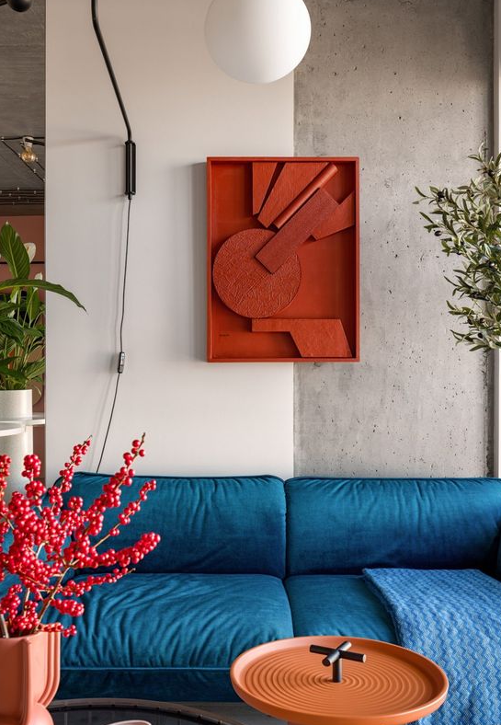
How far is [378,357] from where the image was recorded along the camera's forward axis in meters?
3.21

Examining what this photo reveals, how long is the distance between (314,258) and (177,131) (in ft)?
2.53

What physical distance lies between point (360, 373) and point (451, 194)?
2.64 ft

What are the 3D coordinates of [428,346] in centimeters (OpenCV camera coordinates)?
(73, -7, 321)

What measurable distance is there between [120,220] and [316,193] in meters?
0.81

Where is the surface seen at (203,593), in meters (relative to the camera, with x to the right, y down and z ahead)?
(-0.15, 0.74, 2.50)

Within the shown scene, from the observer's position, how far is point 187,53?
315 cm

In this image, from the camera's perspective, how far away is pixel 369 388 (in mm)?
3208

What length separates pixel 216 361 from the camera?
3.10 meters

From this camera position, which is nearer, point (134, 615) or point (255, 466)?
point (134, 615)

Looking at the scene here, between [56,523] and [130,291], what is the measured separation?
7.01 ft

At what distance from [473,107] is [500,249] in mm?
1144

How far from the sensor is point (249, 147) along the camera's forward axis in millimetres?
3159

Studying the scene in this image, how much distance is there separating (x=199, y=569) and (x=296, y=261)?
125cm

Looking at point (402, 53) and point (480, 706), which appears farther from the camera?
point (402, 53)

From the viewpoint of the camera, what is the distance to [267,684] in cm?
174

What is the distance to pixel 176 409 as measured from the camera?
317 cm

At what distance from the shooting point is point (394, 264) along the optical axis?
126 inches

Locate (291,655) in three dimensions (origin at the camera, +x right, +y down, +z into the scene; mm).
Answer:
(101, 719, 1934)

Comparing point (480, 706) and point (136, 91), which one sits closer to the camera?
point (480, 706)

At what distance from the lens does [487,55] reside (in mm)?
3218
